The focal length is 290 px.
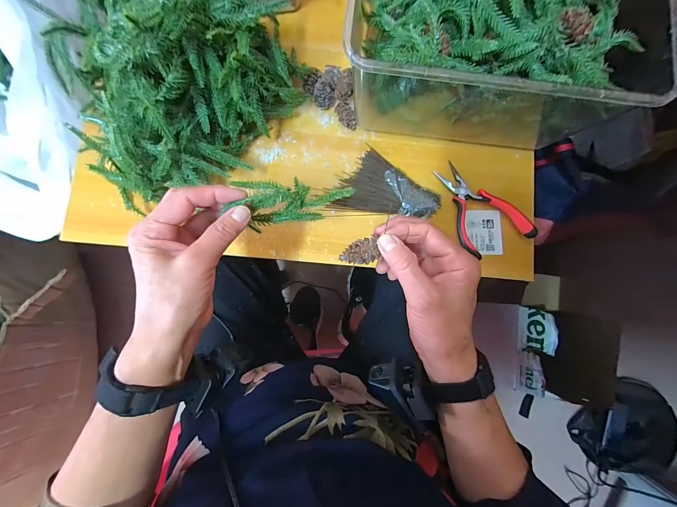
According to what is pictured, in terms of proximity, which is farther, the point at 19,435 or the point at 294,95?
the point at 19,435

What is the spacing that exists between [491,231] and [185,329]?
1.201 ft

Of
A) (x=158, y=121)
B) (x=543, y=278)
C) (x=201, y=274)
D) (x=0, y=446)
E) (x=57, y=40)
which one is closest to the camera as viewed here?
(x=201, y=274)

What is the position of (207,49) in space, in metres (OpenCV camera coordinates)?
(-0.133, -0.208, 0.292)

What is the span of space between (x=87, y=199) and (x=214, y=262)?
0.900 ft

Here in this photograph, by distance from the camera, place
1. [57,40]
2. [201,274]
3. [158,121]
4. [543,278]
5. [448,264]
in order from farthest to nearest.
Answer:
[543,278]
[57,40]
[158,121]
[448,264]
[201,274]

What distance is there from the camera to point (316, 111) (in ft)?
1.270

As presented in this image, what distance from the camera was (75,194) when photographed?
35.7 cm

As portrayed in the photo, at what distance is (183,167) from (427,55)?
26.6 cm

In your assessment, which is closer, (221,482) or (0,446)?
(221,482)

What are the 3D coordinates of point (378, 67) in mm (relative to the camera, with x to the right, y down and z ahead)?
(34, -157, 242)

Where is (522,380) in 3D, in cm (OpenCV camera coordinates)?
(37.8, 26.0, 58.9)

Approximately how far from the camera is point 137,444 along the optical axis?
220mm

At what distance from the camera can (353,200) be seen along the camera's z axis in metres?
0.374

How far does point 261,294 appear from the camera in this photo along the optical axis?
0.466 m

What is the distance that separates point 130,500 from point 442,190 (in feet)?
1.433

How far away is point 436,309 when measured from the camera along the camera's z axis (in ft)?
0.691

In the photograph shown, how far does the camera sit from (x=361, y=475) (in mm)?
251

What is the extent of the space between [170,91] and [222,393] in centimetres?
35.9

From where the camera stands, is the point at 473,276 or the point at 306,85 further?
the point at 306,85

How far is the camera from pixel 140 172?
30.0 cm

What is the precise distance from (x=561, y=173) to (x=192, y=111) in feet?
1.978

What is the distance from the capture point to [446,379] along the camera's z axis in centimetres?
23.2
